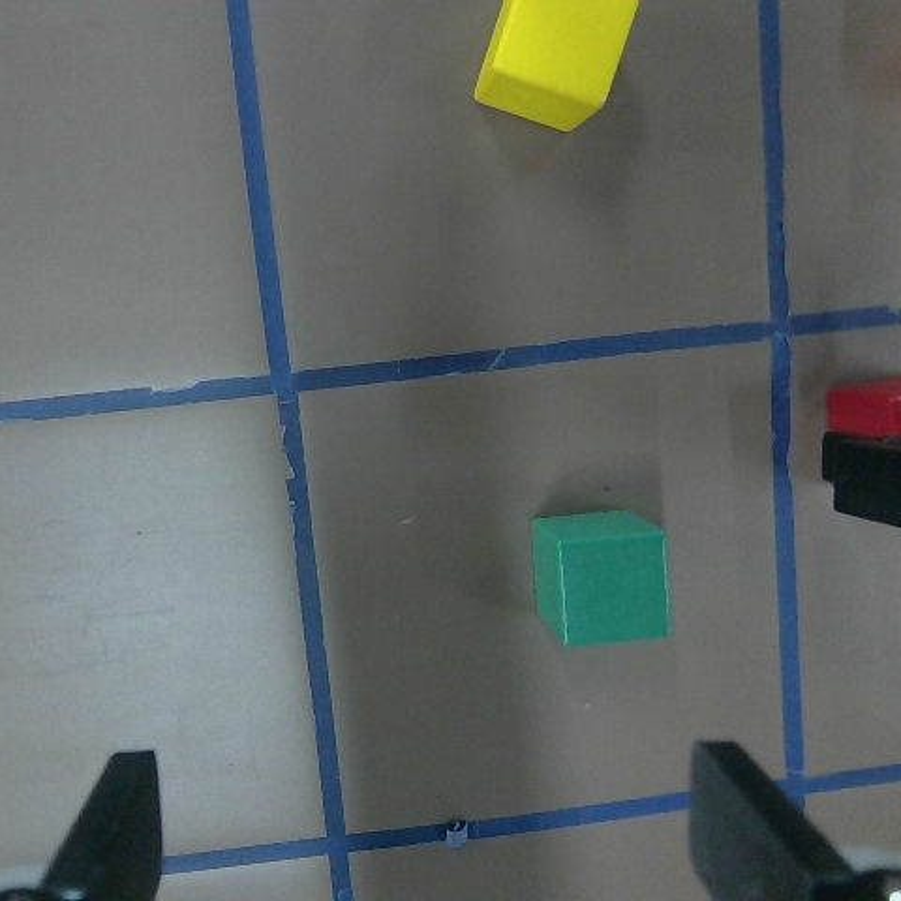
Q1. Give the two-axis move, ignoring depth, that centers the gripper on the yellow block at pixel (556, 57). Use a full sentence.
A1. The lateral and vertical move bringing the gripper in line with the yellow block at pixel (556, 57) is 7.0 cm right and 19.5 cm up.

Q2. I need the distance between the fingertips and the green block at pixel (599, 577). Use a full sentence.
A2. From the end effector fingertips to the green block at pixel (599, 577) it is 24.1 cm.

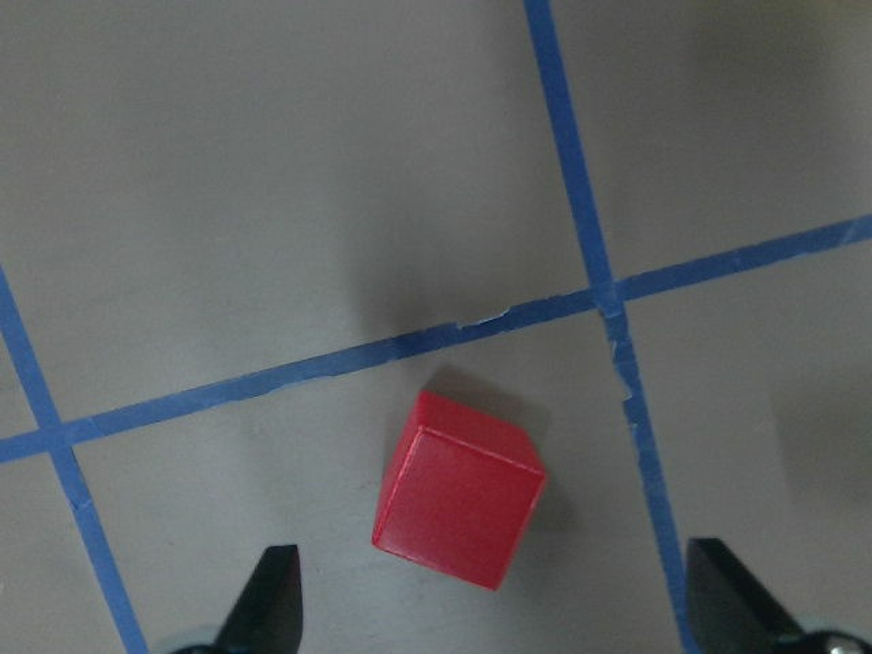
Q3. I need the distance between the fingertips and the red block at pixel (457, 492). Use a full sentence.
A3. From the end effector fingertips to the red block at pixel (457, 492) it is 5.8 cm.

